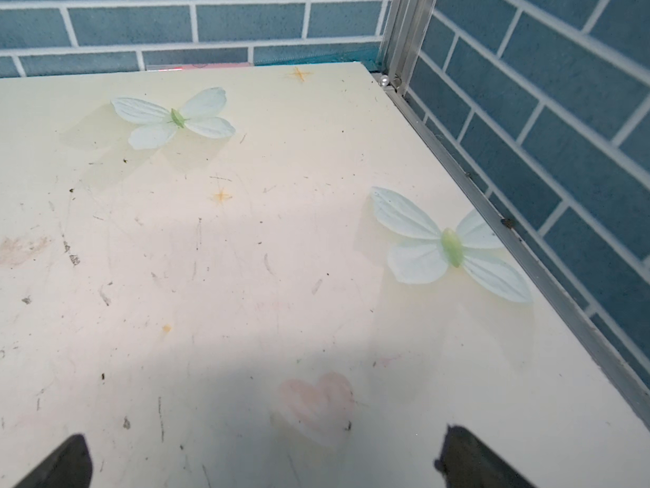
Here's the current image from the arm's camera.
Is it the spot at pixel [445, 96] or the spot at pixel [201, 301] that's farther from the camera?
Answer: spot at pixel [445, 96]
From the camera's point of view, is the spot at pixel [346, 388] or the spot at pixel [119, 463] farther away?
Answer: spot at pixel [346, 388]
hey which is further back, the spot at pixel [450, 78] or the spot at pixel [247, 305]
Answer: spot at pixel [450, 78]
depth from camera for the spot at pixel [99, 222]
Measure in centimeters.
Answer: 21.3
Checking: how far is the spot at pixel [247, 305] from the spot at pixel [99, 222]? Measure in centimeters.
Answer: 11.5
